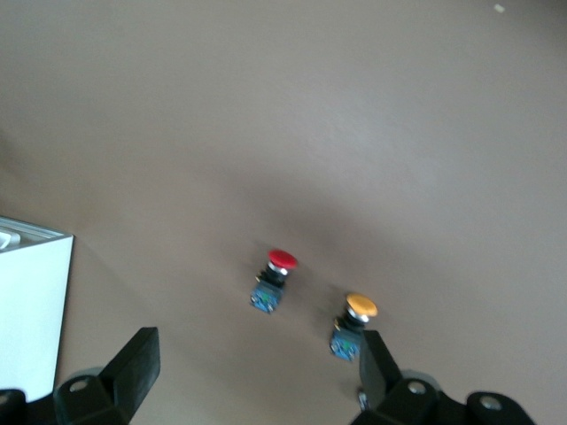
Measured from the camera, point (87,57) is 475 mm away.
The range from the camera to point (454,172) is 414 mm.
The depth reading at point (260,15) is 428 mm.
